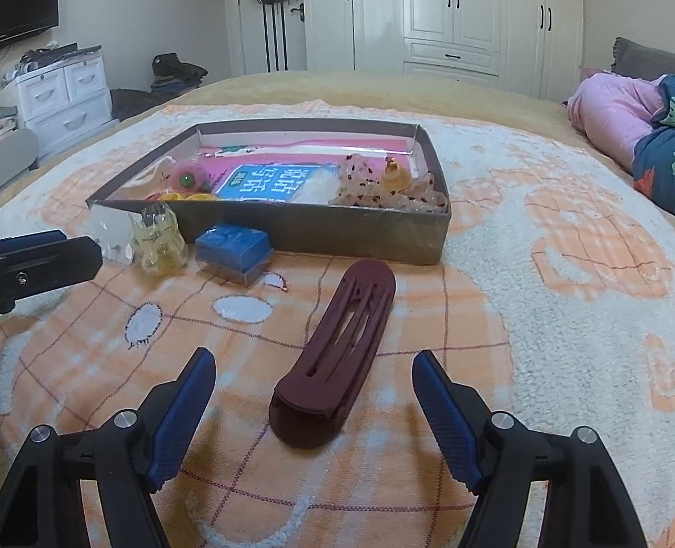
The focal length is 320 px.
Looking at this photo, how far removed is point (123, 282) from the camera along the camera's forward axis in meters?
0.189

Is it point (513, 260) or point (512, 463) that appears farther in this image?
point (513, 260)

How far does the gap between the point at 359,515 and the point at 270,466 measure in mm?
39

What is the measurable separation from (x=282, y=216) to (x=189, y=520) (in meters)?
0.177

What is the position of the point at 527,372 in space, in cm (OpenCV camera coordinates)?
(9.7, 4.9, 13.8)

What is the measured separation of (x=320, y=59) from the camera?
7.378 feet

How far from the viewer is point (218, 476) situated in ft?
0.328

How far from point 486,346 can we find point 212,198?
233mm

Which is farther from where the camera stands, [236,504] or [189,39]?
[189,39]

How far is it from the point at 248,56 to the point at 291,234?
3488mm

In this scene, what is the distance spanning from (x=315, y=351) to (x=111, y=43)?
241.4 centimetres

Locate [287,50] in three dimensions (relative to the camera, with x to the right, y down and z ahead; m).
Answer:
(-0.453, -2.211, 2.618)

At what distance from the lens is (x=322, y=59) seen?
224.2cm

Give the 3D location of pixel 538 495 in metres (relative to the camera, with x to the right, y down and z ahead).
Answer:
(0.084, 0.089, 0.089)

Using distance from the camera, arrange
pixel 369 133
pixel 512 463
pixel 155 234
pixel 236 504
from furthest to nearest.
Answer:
pixel 369 133
pixel 155 234
pixel 236 504
pixel 512 463

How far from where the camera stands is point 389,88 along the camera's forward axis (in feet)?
2.926

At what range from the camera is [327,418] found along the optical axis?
11.3 cm

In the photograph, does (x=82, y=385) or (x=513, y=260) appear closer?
(x=82, y=385)

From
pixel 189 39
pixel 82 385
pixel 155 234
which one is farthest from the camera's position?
pixel 189 39

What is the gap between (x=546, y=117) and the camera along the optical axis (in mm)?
819

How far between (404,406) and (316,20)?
2843mm

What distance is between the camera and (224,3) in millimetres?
2311

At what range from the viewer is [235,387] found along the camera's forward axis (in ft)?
0.443
